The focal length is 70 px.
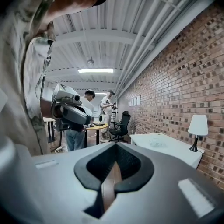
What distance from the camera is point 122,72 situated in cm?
213.5

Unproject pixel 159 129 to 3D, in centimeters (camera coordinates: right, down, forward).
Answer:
(85.1, 32.5, 100.7)

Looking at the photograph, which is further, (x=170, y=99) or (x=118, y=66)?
(x=118, y=66)

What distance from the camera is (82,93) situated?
4.843 metres

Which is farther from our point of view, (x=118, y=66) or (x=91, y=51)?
(x=118, y=66)

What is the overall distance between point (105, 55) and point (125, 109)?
251.8cm

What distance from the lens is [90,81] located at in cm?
395.3

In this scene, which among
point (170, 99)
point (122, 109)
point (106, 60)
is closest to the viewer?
point (170, 99)

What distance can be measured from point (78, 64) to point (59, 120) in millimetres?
3096

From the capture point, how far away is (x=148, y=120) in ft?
4.544

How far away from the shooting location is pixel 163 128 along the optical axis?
919 mm

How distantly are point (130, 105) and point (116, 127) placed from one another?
1.052m

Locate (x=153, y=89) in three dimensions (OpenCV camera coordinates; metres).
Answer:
(0.882, -0.485, 1.225)

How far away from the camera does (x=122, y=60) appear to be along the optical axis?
1.953 m

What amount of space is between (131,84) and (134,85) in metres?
0.378

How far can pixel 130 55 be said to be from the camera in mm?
1266

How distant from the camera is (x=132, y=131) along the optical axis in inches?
91.09

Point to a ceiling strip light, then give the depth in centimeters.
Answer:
(95,70), 182.0 centimeters
